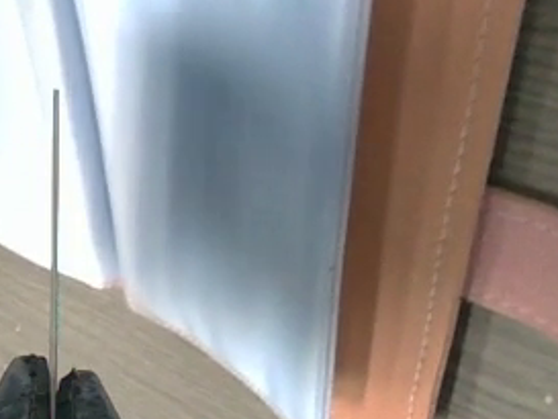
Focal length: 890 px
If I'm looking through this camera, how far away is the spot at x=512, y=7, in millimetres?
Approximately 112 millimetres
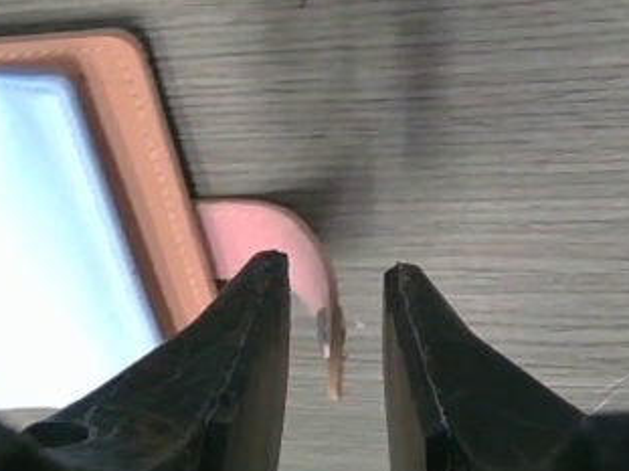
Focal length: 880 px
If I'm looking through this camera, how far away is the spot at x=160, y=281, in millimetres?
Approximately 190 millimetres
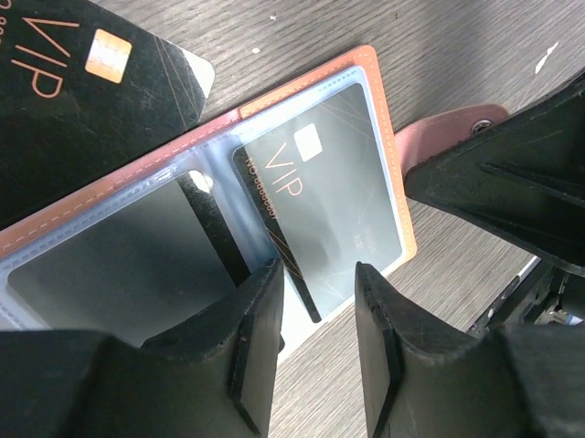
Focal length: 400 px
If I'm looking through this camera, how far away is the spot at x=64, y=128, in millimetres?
Approximately 105 millimetres
